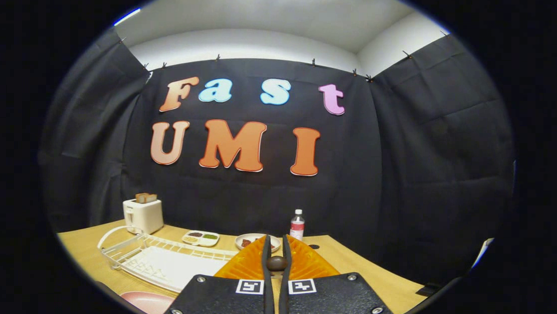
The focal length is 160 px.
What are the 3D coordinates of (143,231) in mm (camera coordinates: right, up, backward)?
(-507, -307, -388)

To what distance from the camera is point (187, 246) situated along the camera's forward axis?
1.239 feet

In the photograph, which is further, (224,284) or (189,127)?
(189,127)

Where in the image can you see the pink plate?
(147, 303)

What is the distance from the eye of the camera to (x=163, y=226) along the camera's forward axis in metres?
0.617

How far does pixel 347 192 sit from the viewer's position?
875mm

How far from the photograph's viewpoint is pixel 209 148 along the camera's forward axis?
83.3cm

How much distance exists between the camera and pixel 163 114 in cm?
83.4

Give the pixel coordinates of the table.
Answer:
[85, 254]

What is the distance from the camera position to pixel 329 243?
649mm

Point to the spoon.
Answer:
(276,263)

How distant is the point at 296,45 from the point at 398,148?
134.2 centimetres

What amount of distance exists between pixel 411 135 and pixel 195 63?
1.588 meters

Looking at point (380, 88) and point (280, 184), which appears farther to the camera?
point (380, 88)

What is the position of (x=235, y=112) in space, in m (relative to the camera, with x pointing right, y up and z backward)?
(-0.246, 0.295, -0.897)

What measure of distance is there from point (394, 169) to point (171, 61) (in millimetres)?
1953

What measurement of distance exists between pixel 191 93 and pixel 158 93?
30.2 cm

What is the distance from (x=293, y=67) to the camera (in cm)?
103.6

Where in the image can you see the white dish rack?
(150, 256)

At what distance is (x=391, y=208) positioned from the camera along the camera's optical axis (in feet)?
2.516

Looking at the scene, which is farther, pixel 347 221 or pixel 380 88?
pixel 380 88
